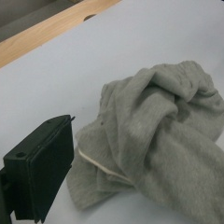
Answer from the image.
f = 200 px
deeper of the spot at pixel (2,38) and the spot at pixel (90,114): the spot at pixel (2,38)
deeper of the spot at pixel (48,31) and the spot at pixel (153,211): the spot at pixel (48,31)
deeper of the spot at pixel (133,194) and the spot at pixel (203,14): the spot at pixel (203,14)
